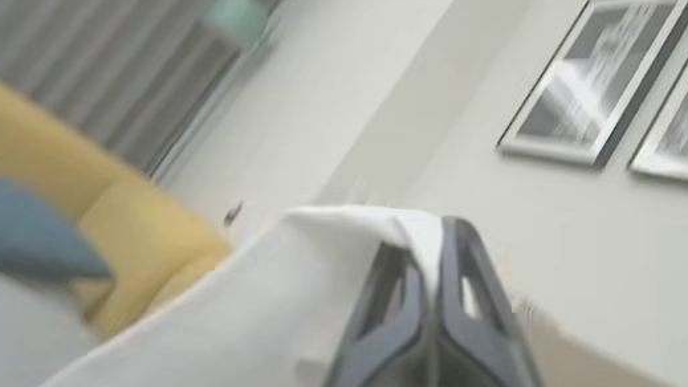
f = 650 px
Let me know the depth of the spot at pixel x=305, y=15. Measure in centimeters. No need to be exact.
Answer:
338
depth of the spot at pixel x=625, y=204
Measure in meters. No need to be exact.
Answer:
1.49
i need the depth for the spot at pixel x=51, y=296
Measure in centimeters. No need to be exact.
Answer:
167
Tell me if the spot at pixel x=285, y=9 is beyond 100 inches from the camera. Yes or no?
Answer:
Yes.
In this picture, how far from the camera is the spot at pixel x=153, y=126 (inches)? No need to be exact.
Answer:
147
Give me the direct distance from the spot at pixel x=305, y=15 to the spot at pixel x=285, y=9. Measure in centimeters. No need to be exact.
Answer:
43
